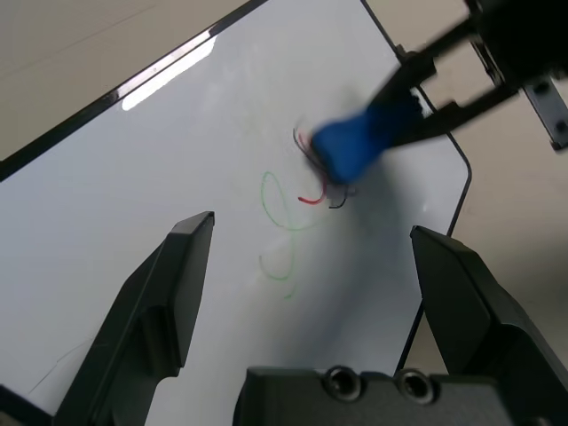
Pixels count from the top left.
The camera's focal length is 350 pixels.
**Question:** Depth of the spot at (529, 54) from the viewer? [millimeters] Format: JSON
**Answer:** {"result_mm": 167}

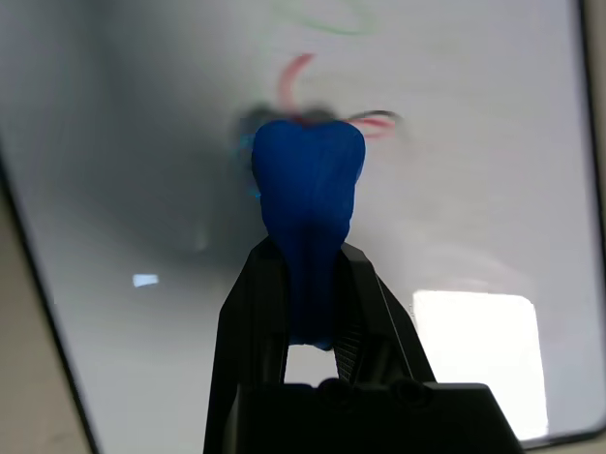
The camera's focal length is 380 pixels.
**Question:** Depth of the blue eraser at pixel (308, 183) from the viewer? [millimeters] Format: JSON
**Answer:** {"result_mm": 124}

